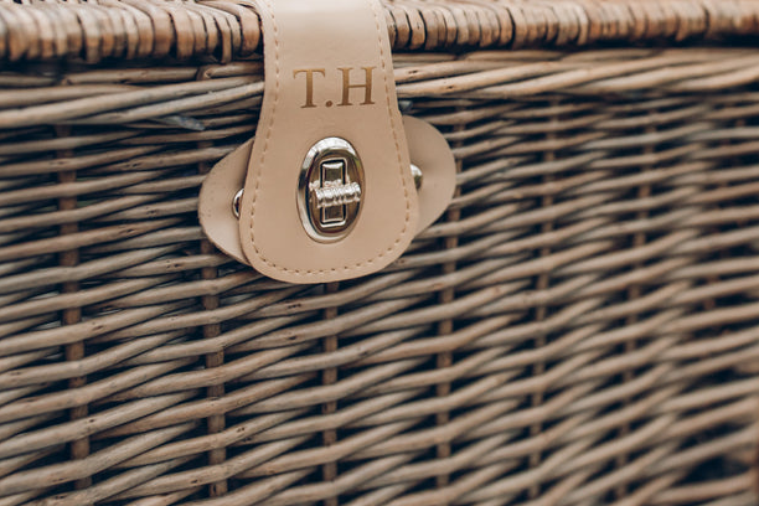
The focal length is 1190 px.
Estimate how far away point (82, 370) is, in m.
0.345
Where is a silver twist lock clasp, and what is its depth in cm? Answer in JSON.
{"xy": [330, 189], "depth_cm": 36.7}
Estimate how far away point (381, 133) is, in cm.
37.0
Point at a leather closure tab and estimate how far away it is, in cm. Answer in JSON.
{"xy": [318, 124], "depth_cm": 36.0}
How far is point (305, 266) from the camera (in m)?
0.365
